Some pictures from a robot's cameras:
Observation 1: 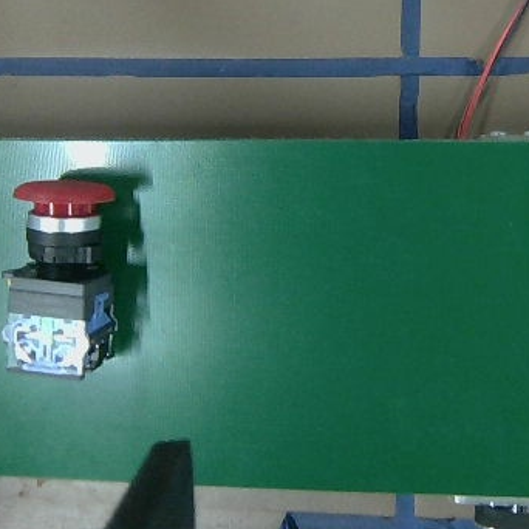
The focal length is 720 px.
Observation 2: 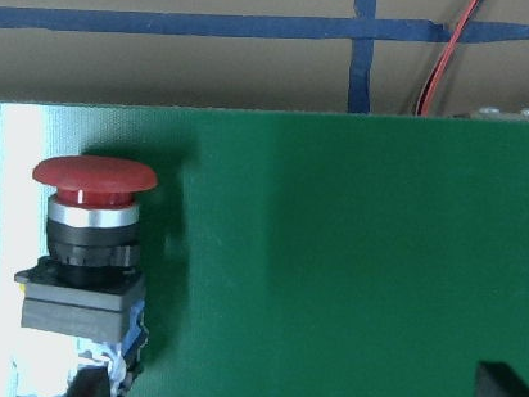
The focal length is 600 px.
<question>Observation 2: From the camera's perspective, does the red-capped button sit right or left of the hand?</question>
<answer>left</answer>
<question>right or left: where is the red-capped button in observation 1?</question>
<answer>left</answer>
